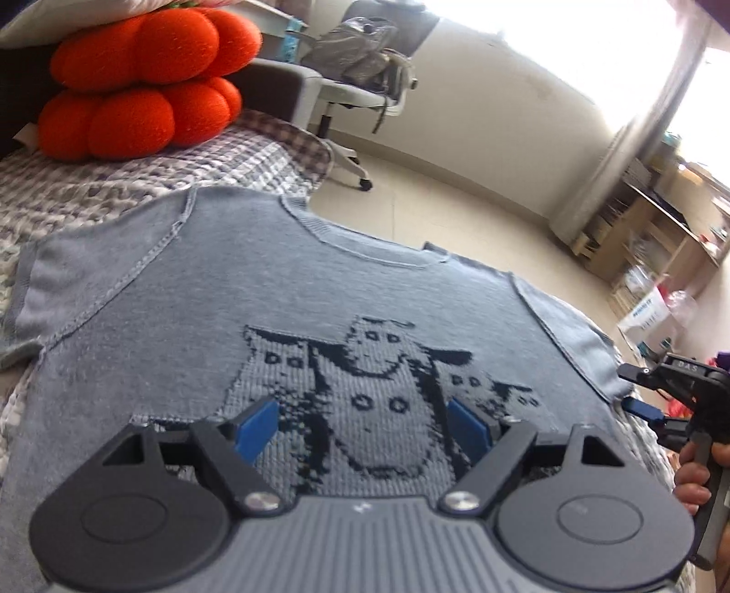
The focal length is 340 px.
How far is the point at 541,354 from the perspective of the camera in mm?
288

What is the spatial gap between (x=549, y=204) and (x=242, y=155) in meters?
2.250

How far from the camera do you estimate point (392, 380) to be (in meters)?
0.209

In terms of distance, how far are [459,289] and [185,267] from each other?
239 millimetres

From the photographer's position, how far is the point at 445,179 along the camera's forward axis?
2026 millimetres

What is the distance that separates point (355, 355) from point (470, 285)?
0.166 meters

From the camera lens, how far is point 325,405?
18.2 cm

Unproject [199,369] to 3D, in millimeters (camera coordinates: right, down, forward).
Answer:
(-87, 25, 169)

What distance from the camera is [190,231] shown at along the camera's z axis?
0.799 feet

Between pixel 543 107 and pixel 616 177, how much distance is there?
65.3 cm

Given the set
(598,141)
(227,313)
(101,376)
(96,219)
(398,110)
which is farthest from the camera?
(598,141)

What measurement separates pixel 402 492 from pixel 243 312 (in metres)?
0.142

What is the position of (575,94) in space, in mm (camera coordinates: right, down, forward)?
(1374, -1466, 1504)

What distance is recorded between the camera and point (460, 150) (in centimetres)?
190.8

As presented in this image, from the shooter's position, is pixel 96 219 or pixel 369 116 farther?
pixel 369 116

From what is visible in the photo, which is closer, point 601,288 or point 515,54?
point 515,54

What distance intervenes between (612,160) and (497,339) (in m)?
2.251

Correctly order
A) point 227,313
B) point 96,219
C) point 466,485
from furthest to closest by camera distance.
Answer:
point 96,219
point 227,313
point 466,485

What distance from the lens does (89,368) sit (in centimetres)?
14.1

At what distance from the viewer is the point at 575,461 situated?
0.211 feet

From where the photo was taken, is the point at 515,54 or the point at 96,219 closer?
the point at 96,219

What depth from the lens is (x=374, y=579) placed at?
4.0 cm

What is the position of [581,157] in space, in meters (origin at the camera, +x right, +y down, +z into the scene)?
(1.484, -1.114, 1.767)
